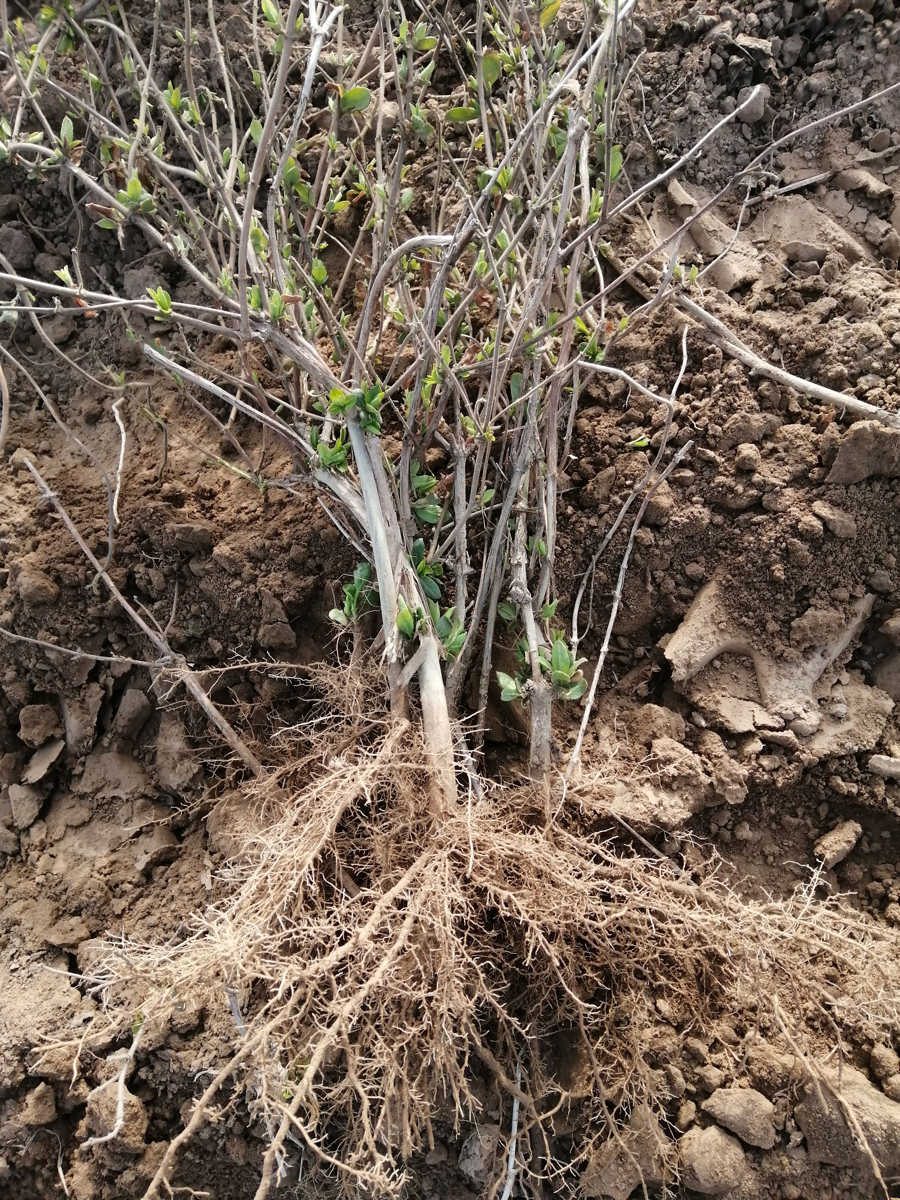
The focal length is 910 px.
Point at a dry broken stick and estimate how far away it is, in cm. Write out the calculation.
Pixel: (155, 636)
Opposite edges: (25, 459), (260, 775)
Apparent size = sqrt((260 - 25)^2 + (775 - 459)^2) = 394 px
Physical size ≈ 23.0 cm
Depth = focal length * physical size / apparent size = 910 * 23.0 / 394 = 53.1 cm
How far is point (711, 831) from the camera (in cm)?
52.0
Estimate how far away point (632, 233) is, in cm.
58.7
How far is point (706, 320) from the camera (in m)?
0.554
